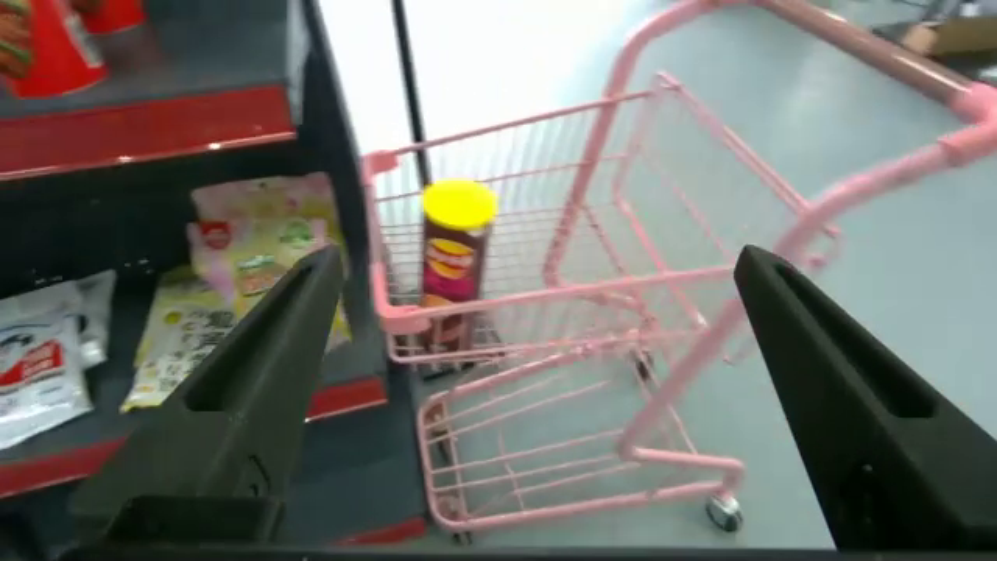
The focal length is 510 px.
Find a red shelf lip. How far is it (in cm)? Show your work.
Position in the image: (56, 142)
Edge pixels: (141, 103), (148, 158)
Size in pixels = sqrt((148 - 141)**2 + (158 - 103)**2) = 55 px
True size ~ 4.1 cm
Distance = focal length * true size / size in pixels = 510 * 4.1 / 55 = 38.0 cm
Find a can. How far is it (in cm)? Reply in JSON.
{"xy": [458, 200], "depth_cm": 47.3}
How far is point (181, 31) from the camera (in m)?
0.465
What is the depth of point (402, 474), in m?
1.001
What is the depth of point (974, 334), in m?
1.429
